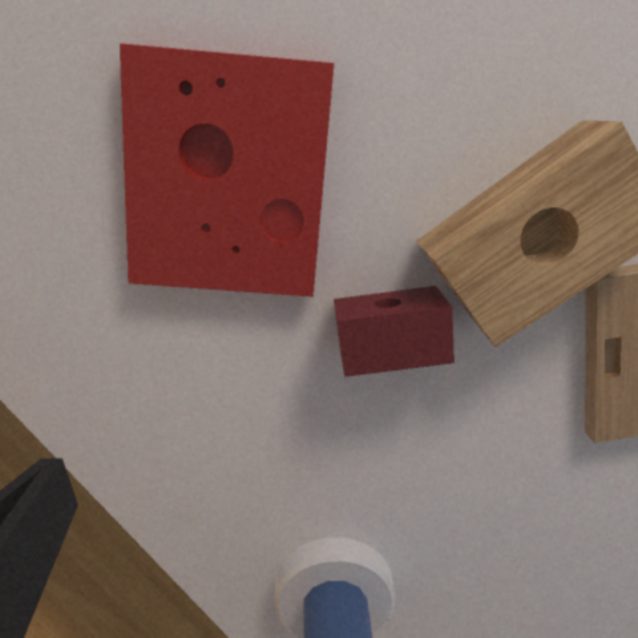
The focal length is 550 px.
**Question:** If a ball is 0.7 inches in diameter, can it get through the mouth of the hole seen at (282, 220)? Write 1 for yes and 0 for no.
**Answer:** 1

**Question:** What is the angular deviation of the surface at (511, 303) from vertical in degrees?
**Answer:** 90°.

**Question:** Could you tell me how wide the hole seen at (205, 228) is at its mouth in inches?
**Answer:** 0.2 inches.

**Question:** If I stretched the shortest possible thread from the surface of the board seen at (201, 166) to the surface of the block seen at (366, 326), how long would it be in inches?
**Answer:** 0.6 inches.

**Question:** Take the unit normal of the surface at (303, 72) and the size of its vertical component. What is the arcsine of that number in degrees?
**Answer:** 90°.

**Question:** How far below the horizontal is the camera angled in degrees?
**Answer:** 69°.

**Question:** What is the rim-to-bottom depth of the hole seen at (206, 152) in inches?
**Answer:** 0.4 inches.

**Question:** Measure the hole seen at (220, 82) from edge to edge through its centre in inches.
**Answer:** 0.2 inches.

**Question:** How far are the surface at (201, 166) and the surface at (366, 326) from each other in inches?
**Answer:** 5.1 inches.

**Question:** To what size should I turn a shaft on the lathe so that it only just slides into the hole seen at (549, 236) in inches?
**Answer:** 1.2 inches.

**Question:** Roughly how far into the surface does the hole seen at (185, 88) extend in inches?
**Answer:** 0.3 inches.

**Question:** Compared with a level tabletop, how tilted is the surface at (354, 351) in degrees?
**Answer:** 0°.

